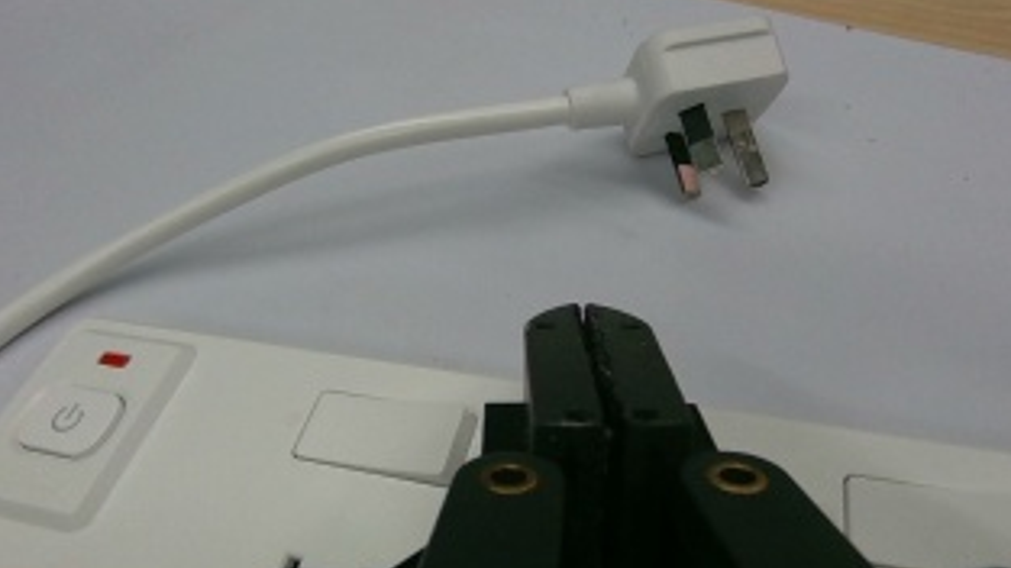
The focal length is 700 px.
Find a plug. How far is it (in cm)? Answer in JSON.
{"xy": [705, 69], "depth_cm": 16.3}
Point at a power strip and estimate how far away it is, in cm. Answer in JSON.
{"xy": [192, 459], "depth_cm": 11.9}
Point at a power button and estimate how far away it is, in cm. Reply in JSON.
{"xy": [72, 411], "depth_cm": 12.6}
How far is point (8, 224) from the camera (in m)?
0.207
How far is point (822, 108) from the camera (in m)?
0.200
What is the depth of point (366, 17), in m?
0.265
